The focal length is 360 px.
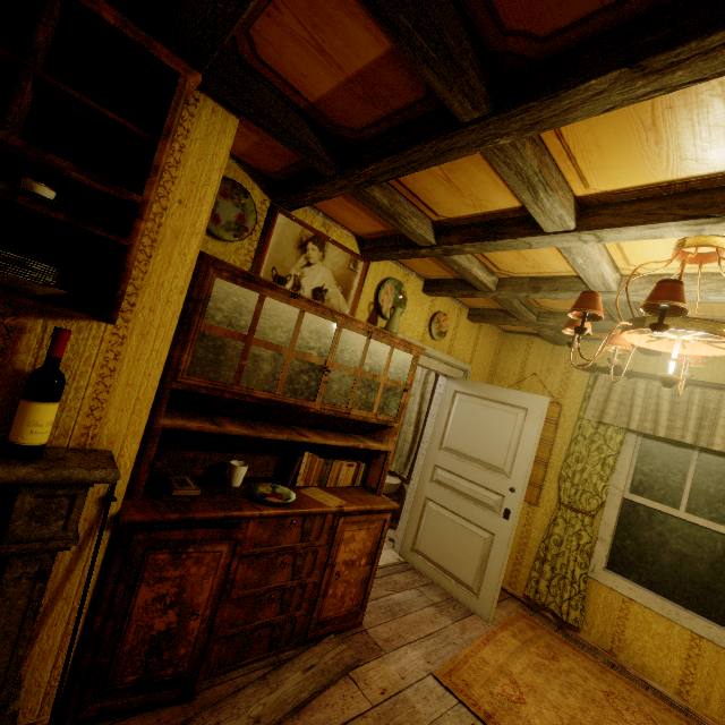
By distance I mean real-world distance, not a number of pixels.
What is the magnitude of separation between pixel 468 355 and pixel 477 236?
7.36ft

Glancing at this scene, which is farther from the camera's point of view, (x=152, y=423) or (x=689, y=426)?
(x=689, y=426)

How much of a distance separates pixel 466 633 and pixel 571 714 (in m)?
0.81

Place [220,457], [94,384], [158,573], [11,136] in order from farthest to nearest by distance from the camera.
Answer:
[220,457]
[158,573]
[94,384]
[11,136]

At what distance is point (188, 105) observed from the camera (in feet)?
5.10

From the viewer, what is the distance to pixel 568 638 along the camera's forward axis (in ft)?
11.2

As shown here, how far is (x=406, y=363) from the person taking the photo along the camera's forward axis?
288cm

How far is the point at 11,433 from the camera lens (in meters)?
1.24

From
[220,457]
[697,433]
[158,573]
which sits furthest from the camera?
[697,433]

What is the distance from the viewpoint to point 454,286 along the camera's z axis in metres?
3.28

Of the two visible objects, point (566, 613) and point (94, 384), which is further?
point (566, 613)

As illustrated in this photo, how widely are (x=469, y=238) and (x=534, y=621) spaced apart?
144 inches

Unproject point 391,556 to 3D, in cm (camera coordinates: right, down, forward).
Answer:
(32, 213, 398)

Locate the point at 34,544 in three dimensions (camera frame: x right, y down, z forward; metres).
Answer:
(-1.16, 0.65, 1.29)

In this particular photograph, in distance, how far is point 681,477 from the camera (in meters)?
3.26

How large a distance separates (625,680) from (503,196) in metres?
3.95

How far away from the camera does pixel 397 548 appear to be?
4125mm

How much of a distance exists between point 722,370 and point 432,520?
2968mm

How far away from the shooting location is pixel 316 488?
2.65m

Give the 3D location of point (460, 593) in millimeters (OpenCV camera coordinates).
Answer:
(938, 2206, 3469)

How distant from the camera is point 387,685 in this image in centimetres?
229

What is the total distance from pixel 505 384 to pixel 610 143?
11.3ft

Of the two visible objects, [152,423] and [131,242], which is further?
[152,423]
